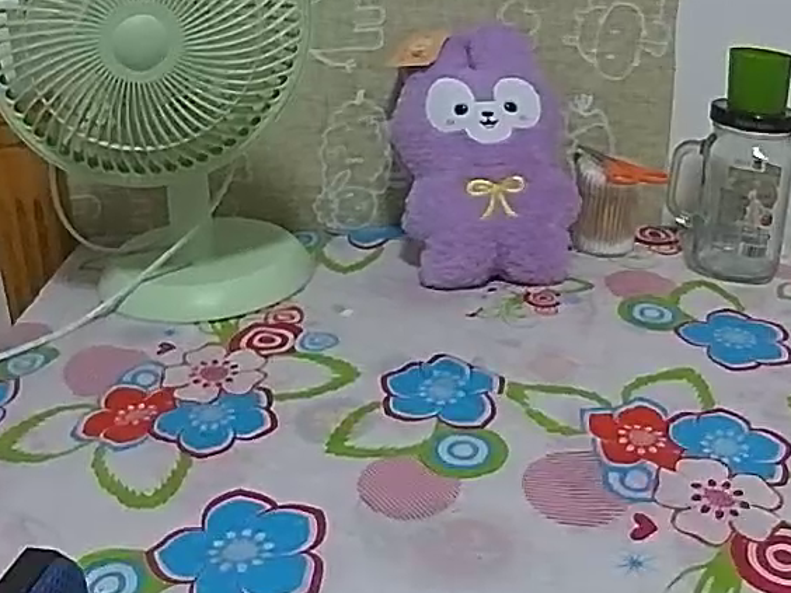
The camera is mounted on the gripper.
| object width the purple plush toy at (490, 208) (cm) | 12 |
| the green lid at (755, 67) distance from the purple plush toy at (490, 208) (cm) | 24 |
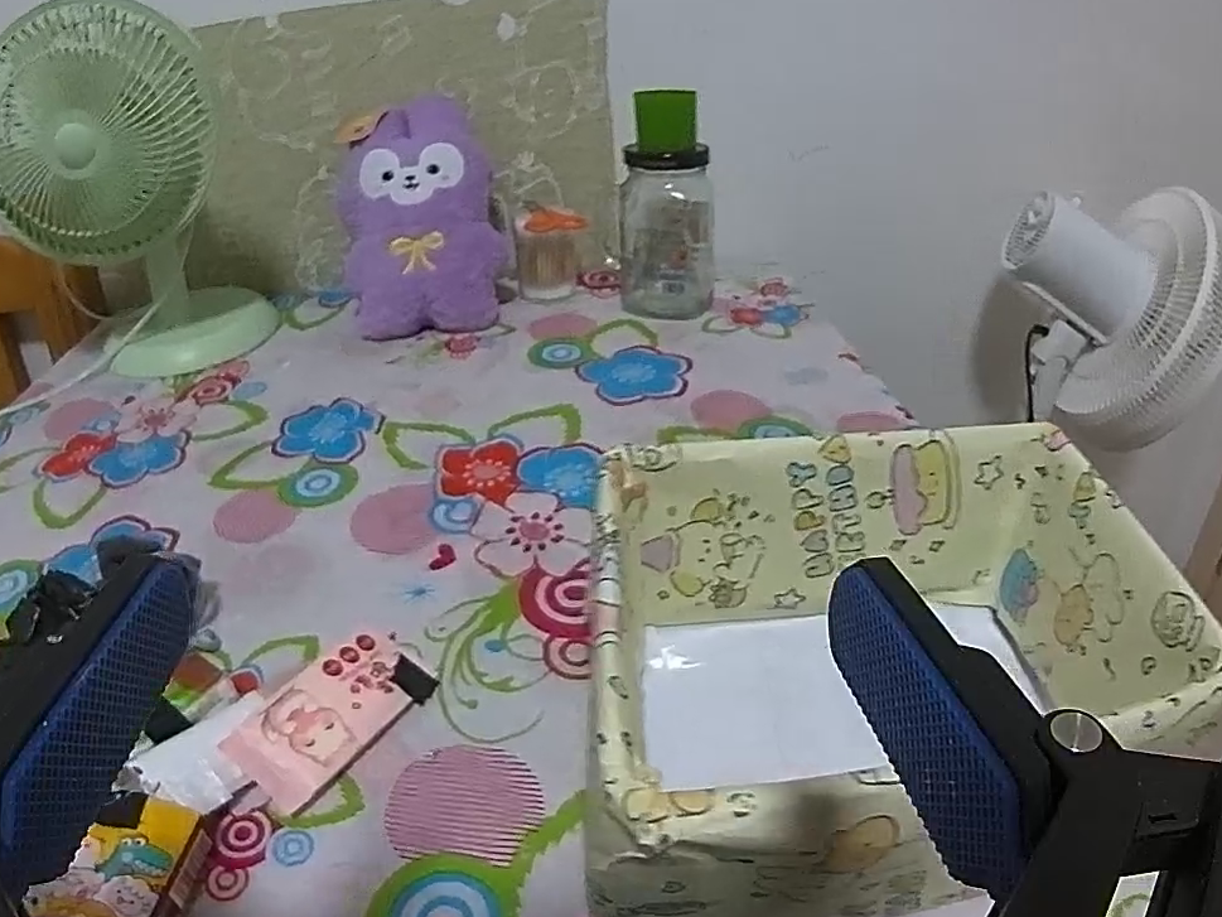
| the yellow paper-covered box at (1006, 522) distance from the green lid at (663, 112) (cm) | 42 |
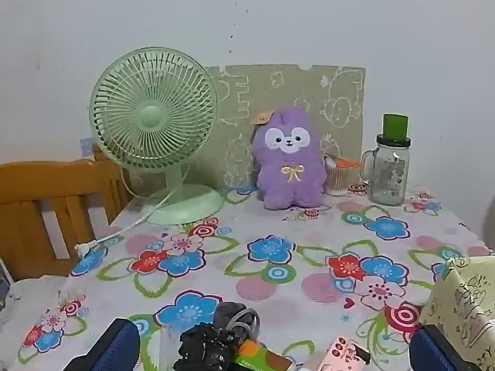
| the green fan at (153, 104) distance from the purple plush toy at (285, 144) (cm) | 28 |
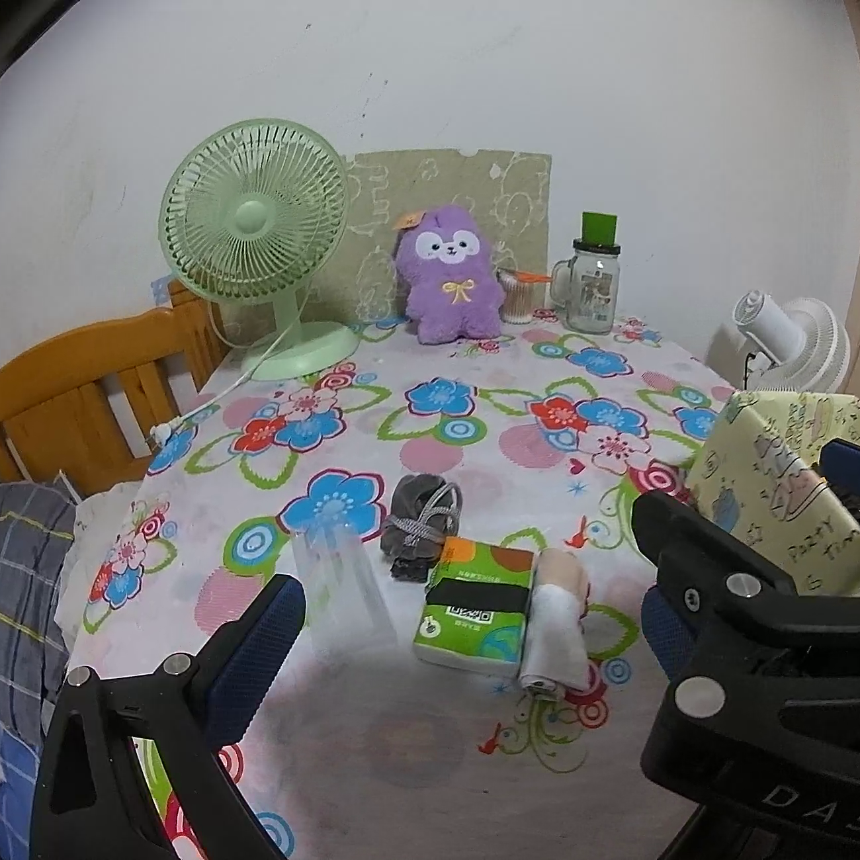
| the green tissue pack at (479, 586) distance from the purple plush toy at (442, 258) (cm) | 46 |
